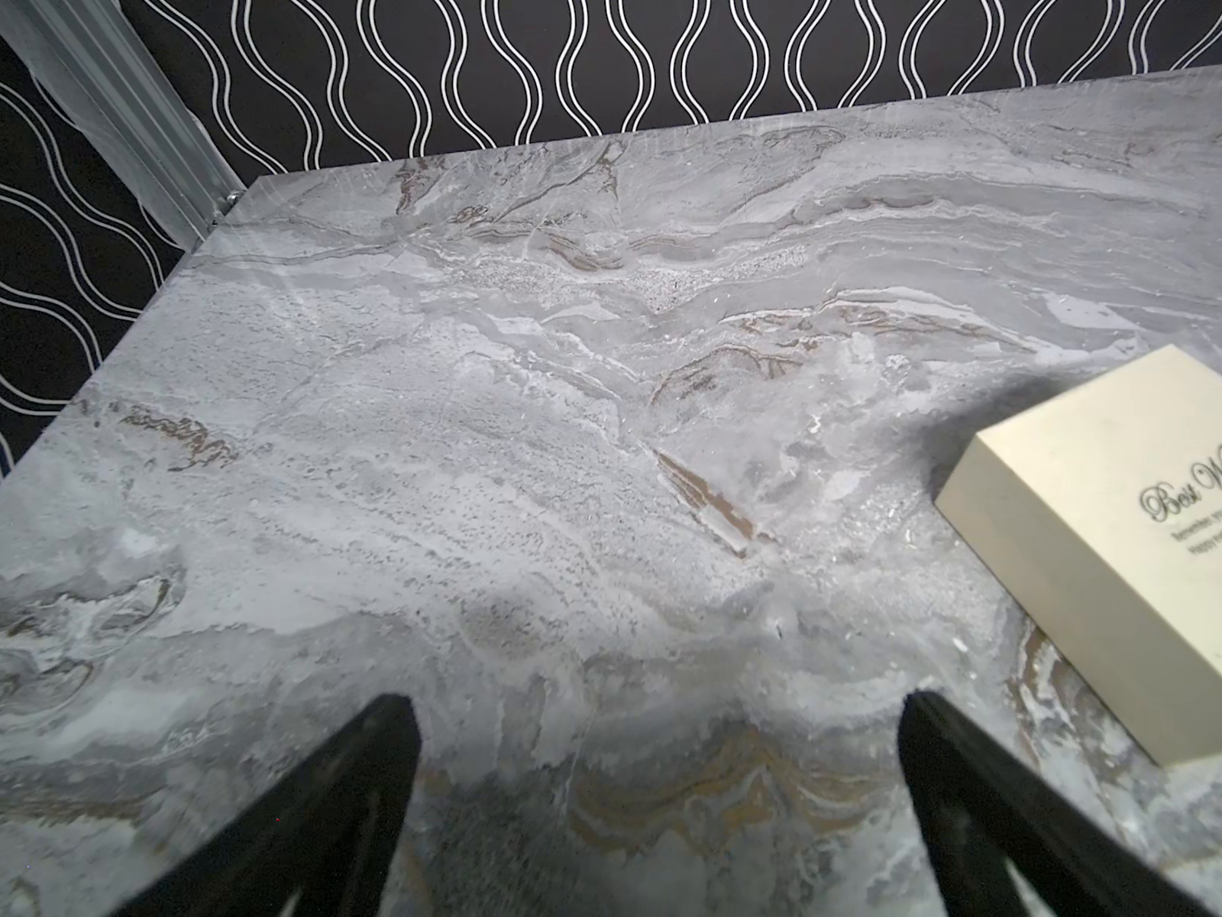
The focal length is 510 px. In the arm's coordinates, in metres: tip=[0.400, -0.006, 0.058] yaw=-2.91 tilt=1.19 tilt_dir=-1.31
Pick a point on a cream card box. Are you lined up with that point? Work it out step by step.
Cream card box: pixel (1182, 533)
Going straight down, the gripper lands at: (672, 777)
Offset right in the image ≈ 0.130 m
Offset up in the image ≈ 0.042 m
Image right, in the arm's axes = (cos(yaw), sin(yaw)) = (cos(-2.91), sin(-2.91)) = (-0.973, -0.230)
Image up, in the arm's axes = (-sin(yaw), cos(yaw)) = (0.230, -0.973)
Move = offset right * image right + offset up * image up = 0.130 * (-0.973, -0.230) + 0.042 * (0.230, -0.973) = (-0.117, -0.071) m
Target = tip + move = (0.400, -0.006) + (-0.117, -0.071) = (0.283, -0.077) m
Length of the move = sqrt((-0.117)^2 + (-0.071)^2) = 0.137 m
Lined up (within 0.02 m)? 0.137 >= 0.02, so no
